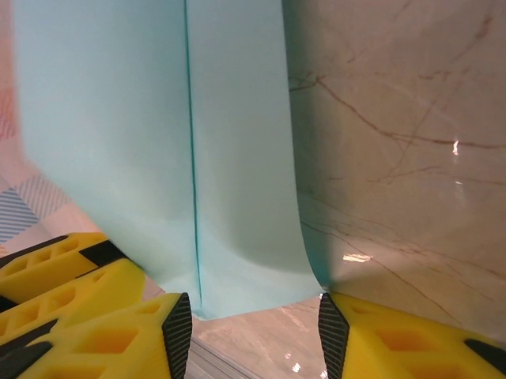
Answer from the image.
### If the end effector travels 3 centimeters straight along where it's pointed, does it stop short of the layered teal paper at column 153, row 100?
no

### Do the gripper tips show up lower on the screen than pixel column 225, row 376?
no

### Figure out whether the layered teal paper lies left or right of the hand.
left

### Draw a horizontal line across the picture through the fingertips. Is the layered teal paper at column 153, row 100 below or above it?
above

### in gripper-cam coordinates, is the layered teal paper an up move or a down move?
up

